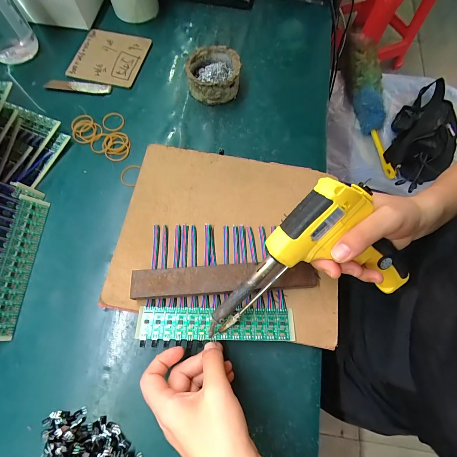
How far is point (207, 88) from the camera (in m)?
0.378
